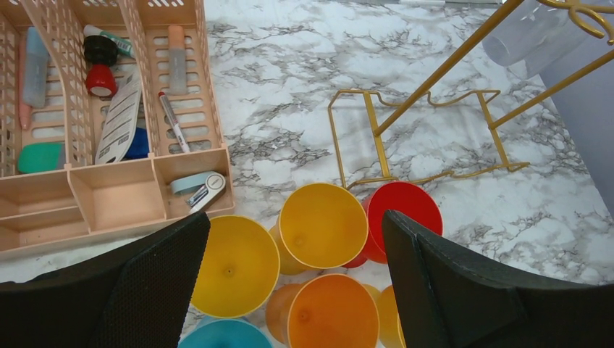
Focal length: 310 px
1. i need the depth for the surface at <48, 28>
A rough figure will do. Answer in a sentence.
The distance between the lens and the surface at <48, 28> is 0.33 metres.
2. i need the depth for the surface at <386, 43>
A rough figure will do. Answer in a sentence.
The distance between the lens and the surface at <386, 43> is 0.62 metres.
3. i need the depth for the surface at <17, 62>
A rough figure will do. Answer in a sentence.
The distance between the lens and the surface at <17, 62> is 0.42 metres.
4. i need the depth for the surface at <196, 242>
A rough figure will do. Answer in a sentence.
The distance between the lens and the surface at <196, 242> is 0.13 metres.
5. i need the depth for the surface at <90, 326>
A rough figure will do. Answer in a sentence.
The distance between the lens and the surface at <90, 326> is 0.07 metres.
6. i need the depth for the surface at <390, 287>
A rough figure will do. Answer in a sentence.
The distance between the lens and the surface at <390, 287> is 0.31 metres.
